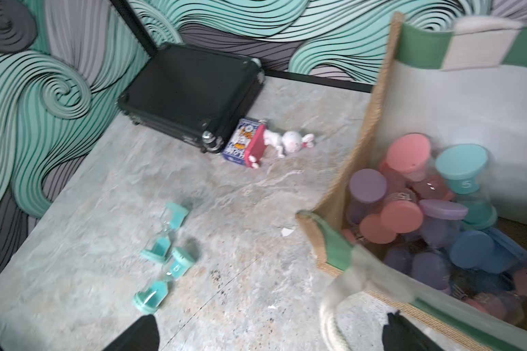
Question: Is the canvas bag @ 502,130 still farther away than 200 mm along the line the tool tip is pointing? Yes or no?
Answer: no

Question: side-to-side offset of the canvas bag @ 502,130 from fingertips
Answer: It's 208 mm to the right.

